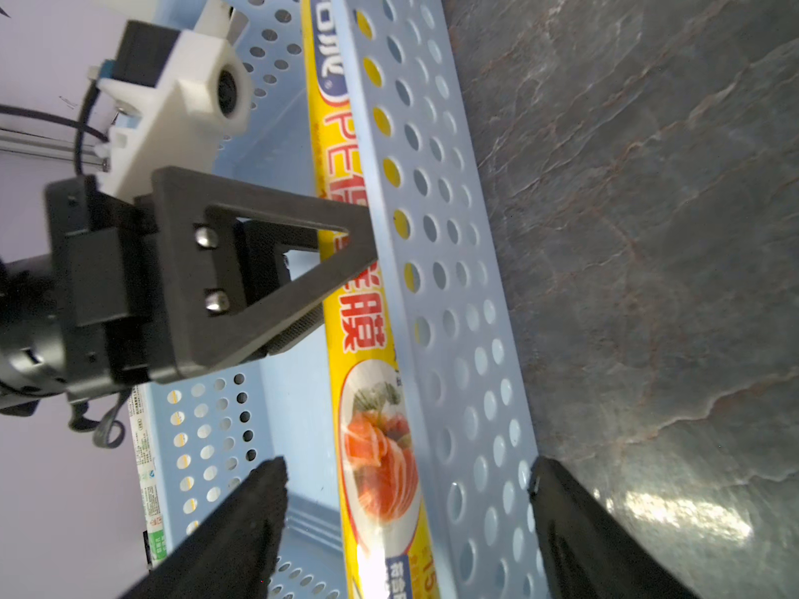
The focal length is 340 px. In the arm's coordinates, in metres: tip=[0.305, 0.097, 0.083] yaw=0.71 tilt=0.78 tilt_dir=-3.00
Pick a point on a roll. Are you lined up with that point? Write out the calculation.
Roll: pixel (374, 415)
Spot straight below the gripper: (509, 404)
Error right in the image ≈ -0.019 m
Error up in the image ≈ 0.011 m (measured parallel to the ground, though from here the point appears below the landing spot)
Image right, in the arm's axes = (cos(yaw), sin(yaw)) = (cos(0.71), sin(0.71)) = (0.758, 0.652)
Image up, in the arm's axes = (-sin(yaw), cos(yaw)) = (-0.652, 0.758)
Move = error right × image right + error up × image up = -0.019 × (0.758, 0.652) + 0.011 × (-0.652, 0.758) = (-0.022, -0.004) m
Target = tip + move = (0.305, 0.097) + (-0.022, -0.004) = (0.283, 0.093) m
Length of the move = √((-0.022)² + (-0.004)²) = 0.022 m
Lined up (within 0.02 m)? 0.022 ≥ 0.02, so no
